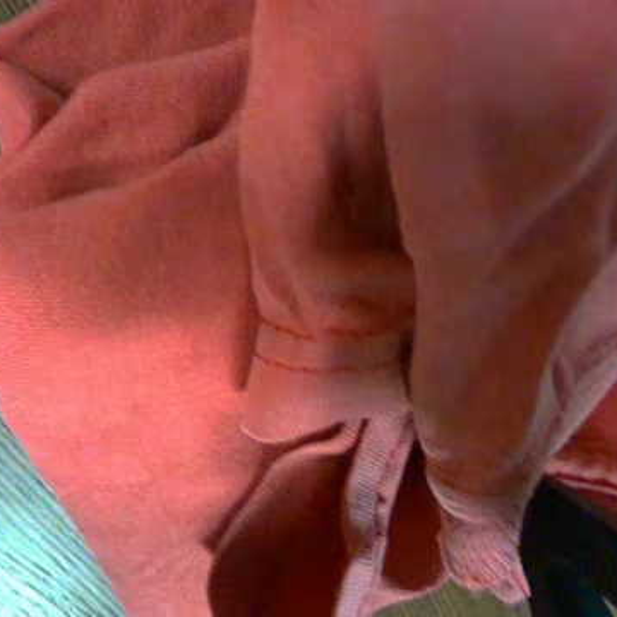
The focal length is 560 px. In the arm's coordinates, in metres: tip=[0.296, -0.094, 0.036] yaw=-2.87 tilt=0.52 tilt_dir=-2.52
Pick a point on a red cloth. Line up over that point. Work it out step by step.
Red cloth: at (353, 230)
Going straight down, the gripper lands at: (232, 492)
Gap right in the picture ≈ 0.012 m
Gap up in the picture ≈ 0.047 m
Picture right, in the arm's axes = (cos(yaw), sin(yaw)) = (cos(-2.87), sin(-2.87)) = (-0.963, -0.268)
Picture up, in the arm's axes = (-sin(yaw), cos(yaw)) = (0.268, -0.963)
Move = gap right · picture right + gap up · picture up = 0.012 · (-0.963, -0.268) + 0.047 · (0.268, -0.963) = (0.001, -0.048) m
New position = tip + move = (0.296, -0.094) + (0.001, -0.048) = (0.297, -0.142) m
Distance to move = √(0.001² + (-0.048)²) = 0.048 m
Lined up before the move (within 0.02 m)? 0.048 ≥ 0.02, so no
